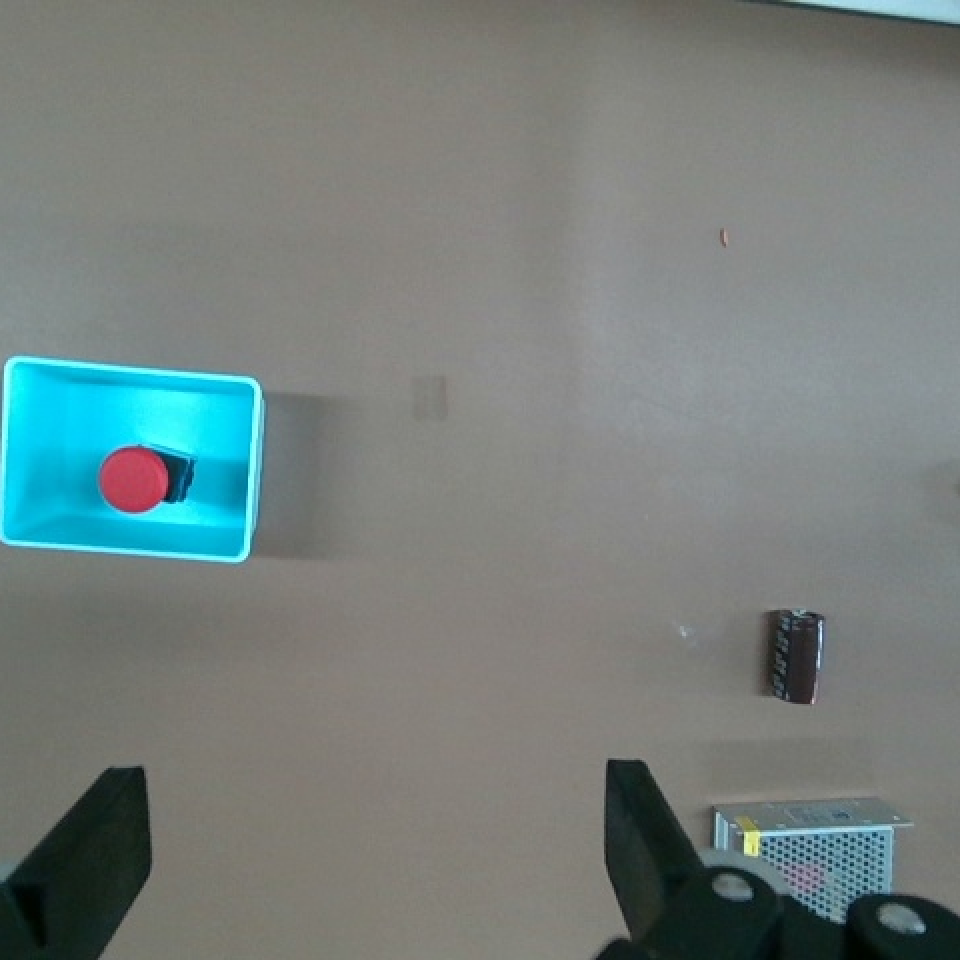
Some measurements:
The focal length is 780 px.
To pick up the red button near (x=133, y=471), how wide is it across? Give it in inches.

The physical width of the red button near (x=133, y=471) comes out to 1.5 in.

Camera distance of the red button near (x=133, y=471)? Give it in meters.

The depth of the red button near (x=133, y=471) is 0.438 m.

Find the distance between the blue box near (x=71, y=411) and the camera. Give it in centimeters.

The blue box near (x=71, y=411) is at a depth of 50.6 cm.

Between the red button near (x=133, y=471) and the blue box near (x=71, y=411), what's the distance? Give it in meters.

The straight-line distance between the red button near (x=133, y=471) and the blue box near (x=71, y=411) is 0.103 m.

